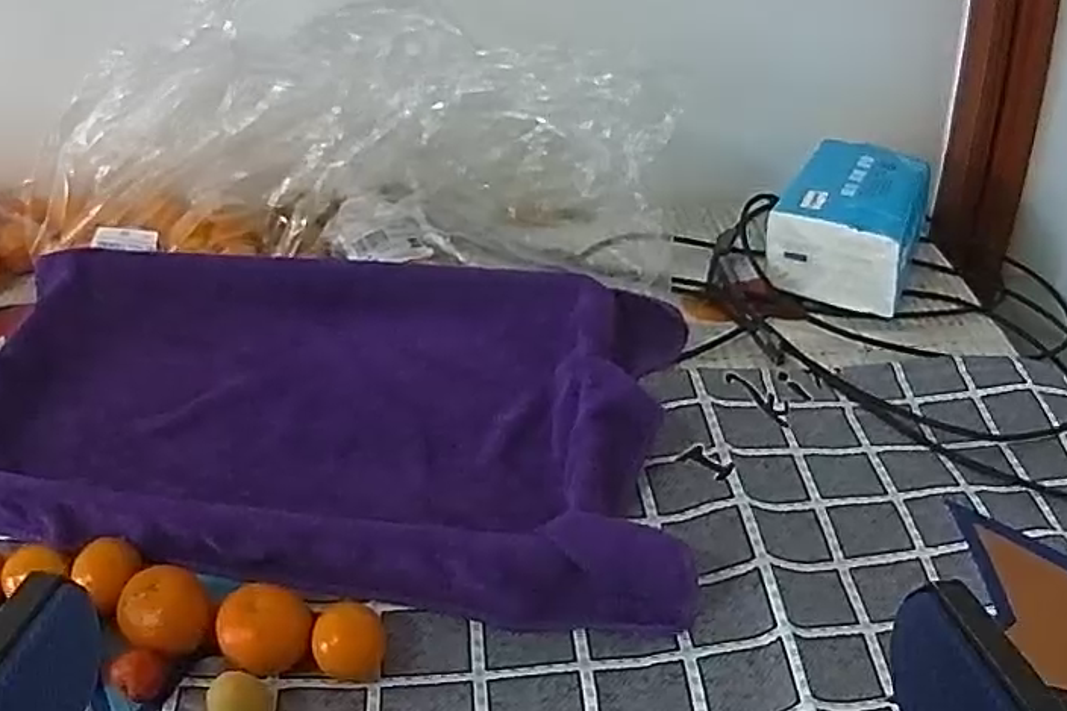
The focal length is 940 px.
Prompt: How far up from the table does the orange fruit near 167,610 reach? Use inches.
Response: 1.0 in

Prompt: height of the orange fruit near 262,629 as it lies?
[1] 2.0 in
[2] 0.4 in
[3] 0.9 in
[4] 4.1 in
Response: 3

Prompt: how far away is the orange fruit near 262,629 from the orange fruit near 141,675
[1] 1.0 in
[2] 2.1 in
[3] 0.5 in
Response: 2

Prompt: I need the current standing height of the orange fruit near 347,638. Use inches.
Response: 0.7 in

